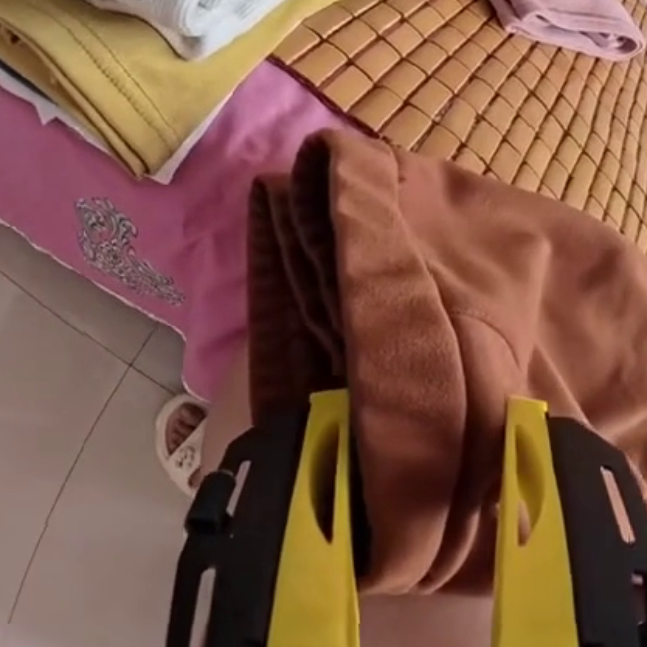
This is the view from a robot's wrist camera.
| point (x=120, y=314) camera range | 0.72 m |
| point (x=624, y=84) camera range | 0.44 m |
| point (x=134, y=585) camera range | 0.61 m |
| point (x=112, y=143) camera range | 0.19 m |
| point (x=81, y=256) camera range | 0.42 m |
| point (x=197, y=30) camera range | 0.16 m |
